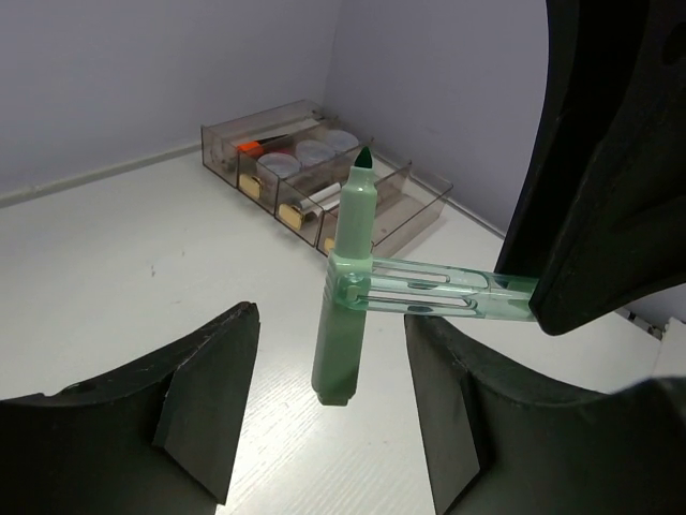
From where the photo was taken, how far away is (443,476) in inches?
3.62

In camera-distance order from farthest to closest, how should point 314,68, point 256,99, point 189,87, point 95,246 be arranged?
point 314,68 > point 256,99 > point 189,87 > point 95,246

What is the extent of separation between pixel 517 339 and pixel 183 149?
22.12 inches

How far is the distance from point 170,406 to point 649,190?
5.02 inches

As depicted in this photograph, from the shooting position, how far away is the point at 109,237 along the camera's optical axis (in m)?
0.494

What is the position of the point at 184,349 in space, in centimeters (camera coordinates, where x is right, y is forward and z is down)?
(-3.8, 9.8, 2.0)

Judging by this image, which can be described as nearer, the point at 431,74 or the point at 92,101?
the point at 92,101

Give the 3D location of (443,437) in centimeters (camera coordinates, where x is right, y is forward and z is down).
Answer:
(2.1, 9.1, 3.8)

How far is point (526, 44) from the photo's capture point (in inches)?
23.25

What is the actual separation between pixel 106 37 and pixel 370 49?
1.416 feet

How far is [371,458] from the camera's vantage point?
0.377 m

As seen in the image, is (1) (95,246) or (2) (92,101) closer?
(1) (95,246)

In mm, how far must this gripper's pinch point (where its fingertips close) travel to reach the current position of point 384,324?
351

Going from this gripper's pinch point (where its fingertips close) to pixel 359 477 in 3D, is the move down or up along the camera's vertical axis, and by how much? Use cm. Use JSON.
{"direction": "down", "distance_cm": 17.0}

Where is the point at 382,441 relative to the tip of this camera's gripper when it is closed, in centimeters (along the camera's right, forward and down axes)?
(4.0, 24.1, 15.0)

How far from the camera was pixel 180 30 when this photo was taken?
22.61 inches

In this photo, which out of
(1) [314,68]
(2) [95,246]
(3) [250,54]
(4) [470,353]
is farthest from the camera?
(1) [314,68]

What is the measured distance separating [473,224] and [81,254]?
554 mm

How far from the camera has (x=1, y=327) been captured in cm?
38.7

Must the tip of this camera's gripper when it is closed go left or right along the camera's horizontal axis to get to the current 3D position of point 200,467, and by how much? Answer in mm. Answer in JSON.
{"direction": "left", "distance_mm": 27}

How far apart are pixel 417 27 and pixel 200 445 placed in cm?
74.3

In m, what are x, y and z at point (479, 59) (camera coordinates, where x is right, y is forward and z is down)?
(0.206, 0.640, -0.314)

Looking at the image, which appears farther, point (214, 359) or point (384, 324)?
point (384, 324)

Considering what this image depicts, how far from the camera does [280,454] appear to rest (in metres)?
0.361

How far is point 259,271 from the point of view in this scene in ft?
1.667

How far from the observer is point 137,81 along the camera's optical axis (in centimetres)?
57.2

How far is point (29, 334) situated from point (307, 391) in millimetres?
265
